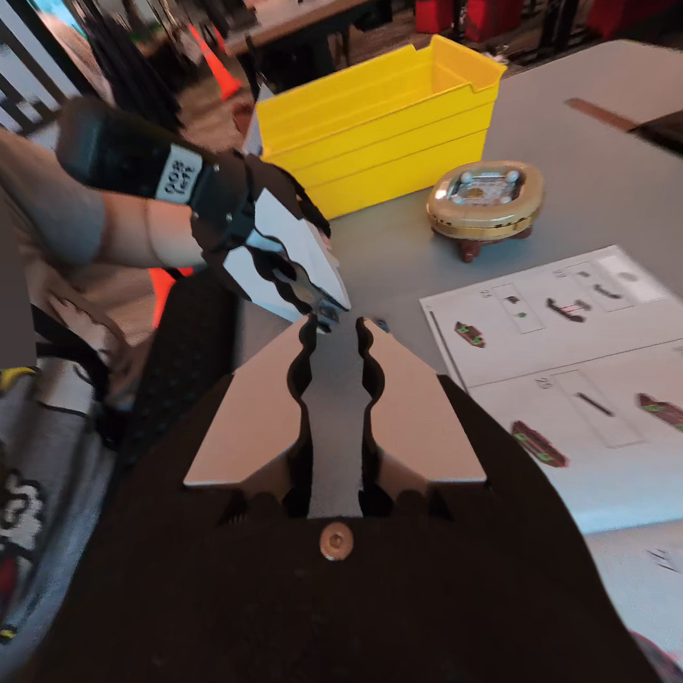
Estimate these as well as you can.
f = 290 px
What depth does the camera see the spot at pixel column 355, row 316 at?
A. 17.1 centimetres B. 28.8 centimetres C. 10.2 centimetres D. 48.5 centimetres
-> B
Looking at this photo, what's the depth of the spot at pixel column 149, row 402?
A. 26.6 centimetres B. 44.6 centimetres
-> A
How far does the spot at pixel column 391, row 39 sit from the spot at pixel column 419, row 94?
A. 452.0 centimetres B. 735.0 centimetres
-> A
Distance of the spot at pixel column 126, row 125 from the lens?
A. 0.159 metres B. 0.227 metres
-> A
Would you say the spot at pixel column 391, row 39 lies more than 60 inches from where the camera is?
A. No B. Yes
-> B
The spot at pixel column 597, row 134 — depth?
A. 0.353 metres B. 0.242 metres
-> A
